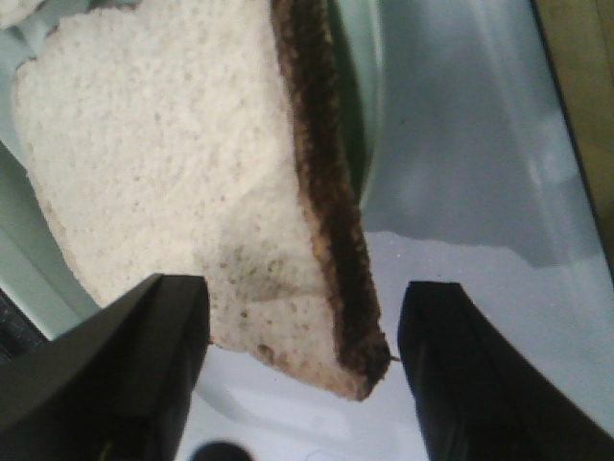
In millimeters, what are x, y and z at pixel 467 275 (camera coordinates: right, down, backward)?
(45, 19, -133)

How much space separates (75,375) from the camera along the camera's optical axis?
0.232 ft

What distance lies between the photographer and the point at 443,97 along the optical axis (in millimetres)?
107

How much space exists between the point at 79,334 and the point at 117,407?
1.7cm

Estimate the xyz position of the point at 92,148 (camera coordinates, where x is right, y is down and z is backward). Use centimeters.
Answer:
(-6.7, -1.9, -14.7)

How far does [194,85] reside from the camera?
0.11 metres

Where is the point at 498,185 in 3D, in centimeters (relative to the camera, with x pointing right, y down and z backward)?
(4.5, -0.6, -11.2)

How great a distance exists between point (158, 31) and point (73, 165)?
69 millimetres

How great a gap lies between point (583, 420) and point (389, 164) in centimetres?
7.2

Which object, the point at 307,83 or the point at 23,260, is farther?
the point at 23,260

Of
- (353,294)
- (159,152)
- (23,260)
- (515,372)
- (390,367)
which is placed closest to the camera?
(515,372)

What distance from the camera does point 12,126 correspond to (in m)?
0.18

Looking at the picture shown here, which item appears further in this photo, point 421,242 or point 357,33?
point 421,242

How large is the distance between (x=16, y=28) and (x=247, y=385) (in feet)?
0.63

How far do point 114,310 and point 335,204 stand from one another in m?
0.05

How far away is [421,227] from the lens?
13.0cm

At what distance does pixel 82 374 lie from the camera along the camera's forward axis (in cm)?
7.2

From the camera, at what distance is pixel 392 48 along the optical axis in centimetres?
10.8

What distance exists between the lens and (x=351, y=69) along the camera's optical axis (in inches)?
4.49

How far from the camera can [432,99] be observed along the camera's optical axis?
10.9 cm

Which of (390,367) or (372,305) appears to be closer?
(372,305)

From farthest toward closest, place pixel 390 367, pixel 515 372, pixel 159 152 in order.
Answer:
pixel 390 367 > pixel 159 152 > pixel 515 372
